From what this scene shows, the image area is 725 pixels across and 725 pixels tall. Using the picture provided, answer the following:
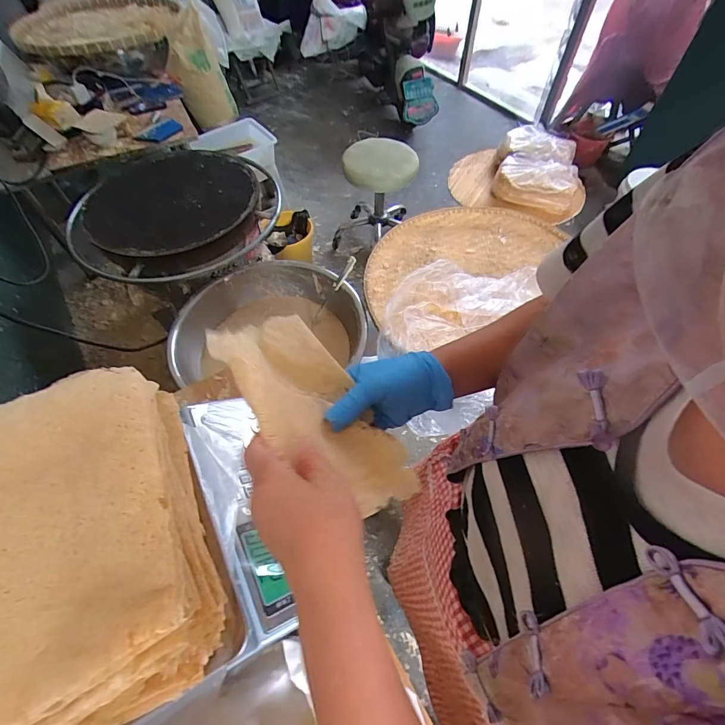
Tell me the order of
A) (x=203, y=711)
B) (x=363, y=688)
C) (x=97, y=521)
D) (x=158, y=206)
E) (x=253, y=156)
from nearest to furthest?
(x=363, y=688) → (x=97, y=521) → (x=203, y=711) → (x=158, y=206) → (x=253, y=156)

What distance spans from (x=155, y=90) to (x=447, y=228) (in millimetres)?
2028

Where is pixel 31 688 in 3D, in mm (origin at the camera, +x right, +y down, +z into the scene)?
(-233, 229, 264)

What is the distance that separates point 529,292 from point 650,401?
1.058 meters

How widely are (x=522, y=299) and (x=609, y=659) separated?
3.696 feet

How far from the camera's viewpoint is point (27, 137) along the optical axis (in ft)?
5.661

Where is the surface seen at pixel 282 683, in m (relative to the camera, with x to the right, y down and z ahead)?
(-0.094, 0.377, 0.441)

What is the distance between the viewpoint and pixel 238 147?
1.835 metres

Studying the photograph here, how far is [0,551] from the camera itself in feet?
1.021

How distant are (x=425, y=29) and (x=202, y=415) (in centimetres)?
189.0

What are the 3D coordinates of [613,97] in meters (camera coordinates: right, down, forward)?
(1.250, -1.321, 1.868)

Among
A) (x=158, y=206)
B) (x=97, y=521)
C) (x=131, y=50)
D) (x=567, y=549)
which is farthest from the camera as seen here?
(x=131, y=50)

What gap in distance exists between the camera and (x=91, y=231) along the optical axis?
1.206m

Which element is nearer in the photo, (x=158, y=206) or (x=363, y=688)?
(x=363, y=688)

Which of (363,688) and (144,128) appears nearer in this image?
(363,688)

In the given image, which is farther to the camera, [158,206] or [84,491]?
[158,206]

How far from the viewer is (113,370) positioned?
40.7cm

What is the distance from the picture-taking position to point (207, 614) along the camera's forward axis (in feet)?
1.068

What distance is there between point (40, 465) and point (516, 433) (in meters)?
0.423

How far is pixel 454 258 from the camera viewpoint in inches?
52.48

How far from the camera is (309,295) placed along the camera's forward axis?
1398 mm

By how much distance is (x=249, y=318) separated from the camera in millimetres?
1407

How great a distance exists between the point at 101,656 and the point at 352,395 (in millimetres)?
258
